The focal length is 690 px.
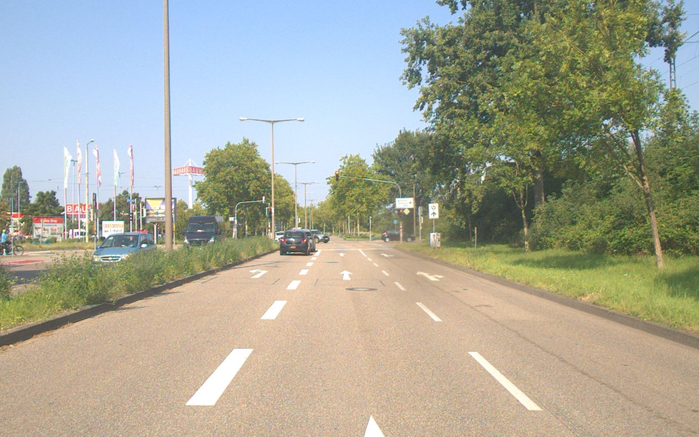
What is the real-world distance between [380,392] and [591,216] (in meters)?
27.6

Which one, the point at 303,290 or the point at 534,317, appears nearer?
the point at 534,317

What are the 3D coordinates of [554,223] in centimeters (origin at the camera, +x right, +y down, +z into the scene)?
(1101, 27, 3729)

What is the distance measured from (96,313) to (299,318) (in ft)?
11.5

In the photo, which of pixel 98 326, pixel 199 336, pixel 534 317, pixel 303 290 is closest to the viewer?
pixel 199 336

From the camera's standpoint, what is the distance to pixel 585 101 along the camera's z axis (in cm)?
1823

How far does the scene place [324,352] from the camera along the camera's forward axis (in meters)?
8.64

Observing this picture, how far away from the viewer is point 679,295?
1241cm

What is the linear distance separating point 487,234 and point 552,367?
145 feet

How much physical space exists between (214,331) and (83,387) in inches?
147

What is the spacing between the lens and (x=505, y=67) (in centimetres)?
1968

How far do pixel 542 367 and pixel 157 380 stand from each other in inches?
165

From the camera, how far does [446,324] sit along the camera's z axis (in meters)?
11.4

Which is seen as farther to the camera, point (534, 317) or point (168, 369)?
point (534, 317)

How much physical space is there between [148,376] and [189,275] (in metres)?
13.0

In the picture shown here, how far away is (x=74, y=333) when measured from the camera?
982cm

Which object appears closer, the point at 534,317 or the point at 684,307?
the point at 684,307

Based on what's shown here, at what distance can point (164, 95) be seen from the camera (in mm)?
21260

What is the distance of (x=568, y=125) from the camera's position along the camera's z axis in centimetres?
1928

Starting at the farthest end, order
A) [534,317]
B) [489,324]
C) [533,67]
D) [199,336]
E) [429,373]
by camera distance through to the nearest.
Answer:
[533,67], [534,317], [489,324], [199,336], [429,373]

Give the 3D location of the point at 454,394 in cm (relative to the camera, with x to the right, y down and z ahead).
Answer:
(98, 157, 649)

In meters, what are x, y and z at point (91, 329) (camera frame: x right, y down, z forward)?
(-3.86, 1.57, 10.25)

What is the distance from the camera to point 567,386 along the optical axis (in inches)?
277
